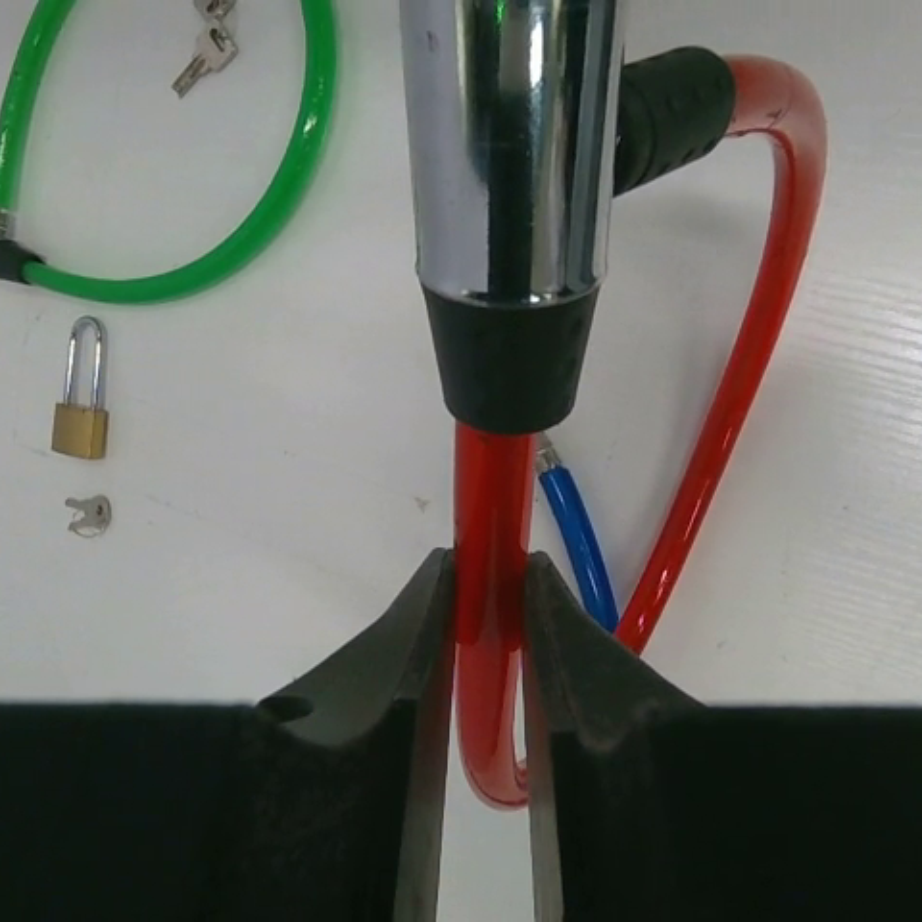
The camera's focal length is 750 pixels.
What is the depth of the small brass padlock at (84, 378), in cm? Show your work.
True span ≈ 7.3 cm
Edges: (78, 456), (89, 318)
Span in the image = sqrt((89 - 78)^2 + (456 - 318)^2) = 138 px
Distance = focal length * true span / span in the image = 750 * 7.3 / 138 = 39.7 cm
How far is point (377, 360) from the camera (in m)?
0.32
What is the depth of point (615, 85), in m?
0.09
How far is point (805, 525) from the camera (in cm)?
26.3
